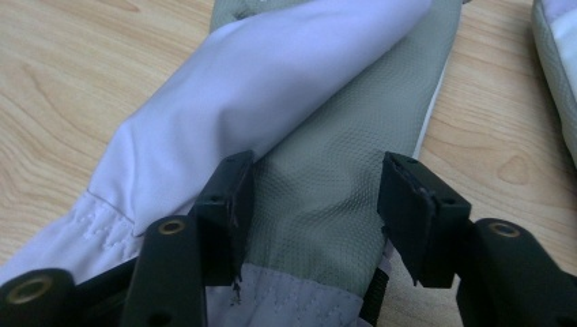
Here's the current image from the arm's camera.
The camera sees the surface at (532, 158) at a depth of 13 centimeters.
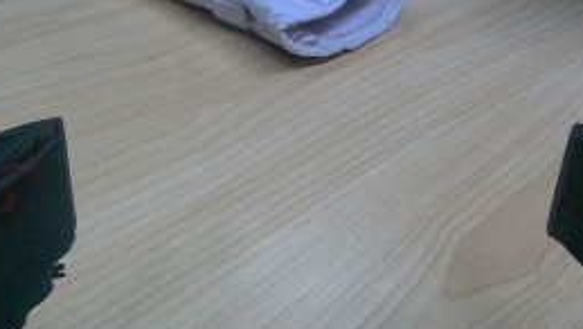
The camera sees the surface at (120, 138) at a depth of 21 centimeters.
